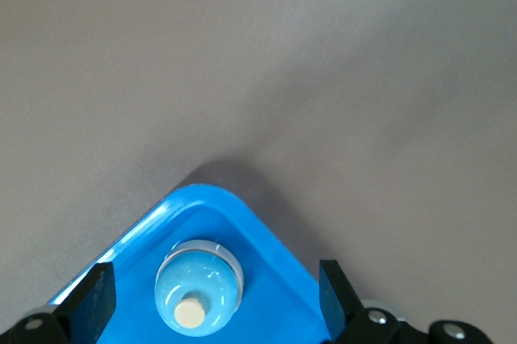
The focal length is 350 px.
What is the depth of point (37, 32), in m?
0.251
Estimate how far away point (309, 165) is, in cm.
24.9
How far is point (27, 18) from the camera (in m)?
0.250
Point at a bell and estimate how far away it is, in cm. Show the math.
Location: (199, 283)
Edge pixels: (194, 336), (202, 241)
Size in pixels = sqrt((202 - 194)^2 + (336 - 241)^2) = 95 px
Real size ≈ 6.3 cm
Depth = focal length * real size / size in pixels = 350 * 6.3 / 95 = 23.2 cm
